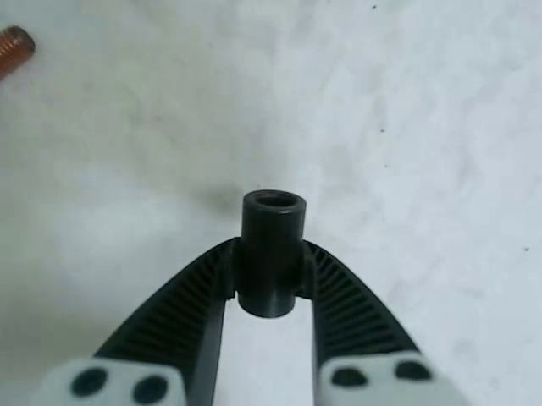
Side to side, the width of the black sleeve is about 0.02 m.
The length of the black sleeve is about 0.04 m.
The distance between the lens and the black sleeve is 0.11 m.
